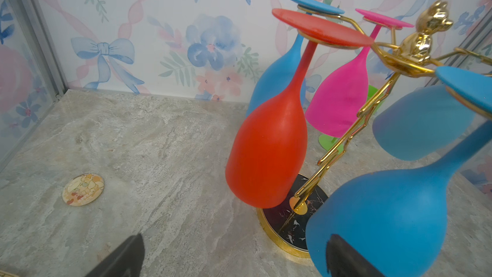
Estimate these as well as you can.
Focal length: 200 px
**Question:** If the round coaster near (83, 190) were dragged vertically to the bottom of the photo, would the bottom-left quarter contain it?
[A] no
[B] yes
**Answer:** [B] yes

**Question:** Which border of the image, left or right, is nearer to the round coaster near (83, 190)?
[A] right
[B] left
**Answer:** [B] left

